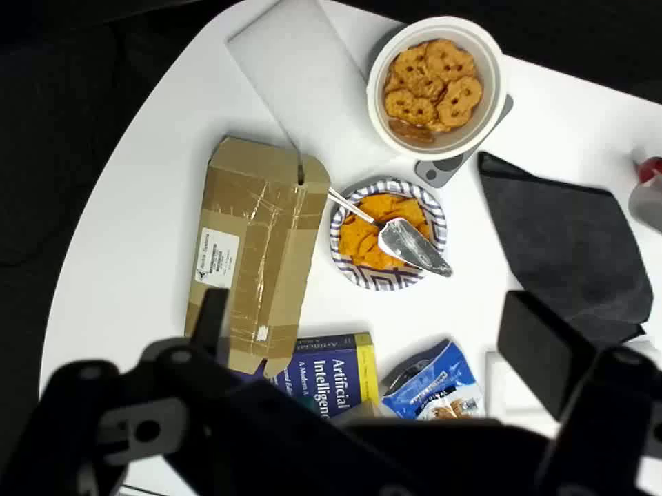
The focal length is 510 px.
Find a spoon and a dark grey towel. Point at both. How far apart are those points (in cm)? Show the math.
Spoon: at (405, 245), depth ≈ 65.2 cm
Dark grey towel: at (571, 250), depth ≈ 66.3 cm
Difference in the image plane ≈ 22.0 cm
Depth difference = 66.3 - 65.2 = 1.1 cm
Distance = √(difference in the image plane² + depth difference²) = √(22.0² + 1.1²) = 22.0 cm
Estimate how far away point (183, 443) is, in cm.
11.6
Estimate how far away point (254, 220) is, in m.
0.630
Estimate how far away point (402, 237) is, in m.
0.649
